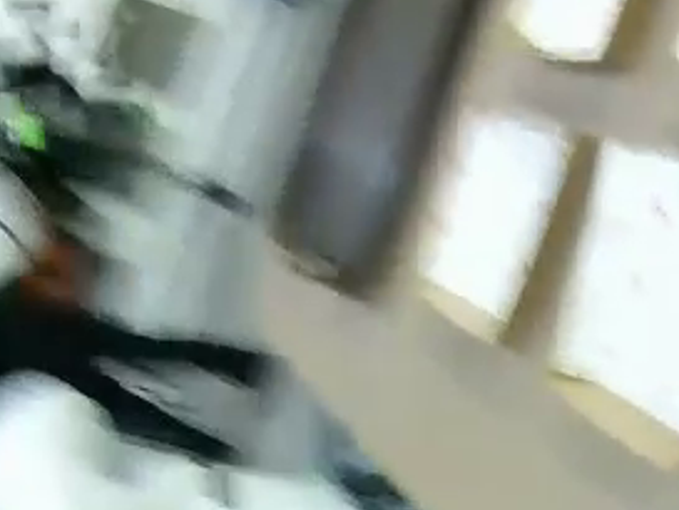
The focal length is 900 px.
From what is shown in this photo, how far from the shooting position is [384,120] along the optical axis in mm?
861

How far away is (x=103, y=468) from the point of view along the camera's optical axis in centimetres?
87.3

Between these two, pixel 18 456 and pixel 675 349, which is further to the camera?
pixel 18 456

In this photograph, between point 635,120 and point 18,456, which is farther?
point 18,456

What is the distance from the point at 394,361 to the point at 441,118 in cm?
21.2

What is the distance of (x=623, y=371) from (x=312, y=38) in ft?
12.76

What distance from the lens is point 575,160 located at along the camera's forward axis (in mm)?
554

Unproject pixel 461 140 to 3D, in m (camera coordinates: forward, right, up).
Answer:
(0.722, 0.097, 0.094)

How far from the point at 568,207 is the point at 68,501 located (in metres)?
0.55

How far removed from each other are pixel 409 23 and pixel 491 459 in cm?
46.9

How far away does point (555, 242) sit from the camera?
560 millimetres

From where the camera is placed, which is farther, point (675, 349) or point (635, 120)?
point (635, 120)

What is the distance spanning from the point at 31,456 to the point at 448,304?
461mm

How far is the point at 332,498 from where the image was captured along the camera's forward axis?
95.4 centimetres

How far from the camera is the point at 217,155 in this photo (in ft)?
13.97

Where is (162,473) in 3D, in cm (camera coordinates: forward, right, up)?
(90.3, -18.5, -22.3)

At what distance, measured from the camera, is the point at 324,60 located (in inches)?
40.80

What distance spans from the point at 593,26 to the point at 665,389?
0.27 metres

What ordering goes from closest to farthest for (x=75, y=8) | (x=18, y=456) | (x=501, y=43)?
1. (x=501, y=43)
2. (x=18, y=456)
3. (x=75, y=8)

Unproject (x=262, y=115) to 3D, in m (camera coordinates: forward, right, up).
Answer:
(4.270, -0.368, 0.670)

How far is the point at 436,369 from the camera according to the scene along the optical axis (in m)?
0.66

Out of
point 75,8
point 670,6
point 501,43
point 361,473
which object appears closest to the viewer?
point 670,6

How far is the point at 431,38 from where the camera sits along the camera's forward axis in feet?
2.69
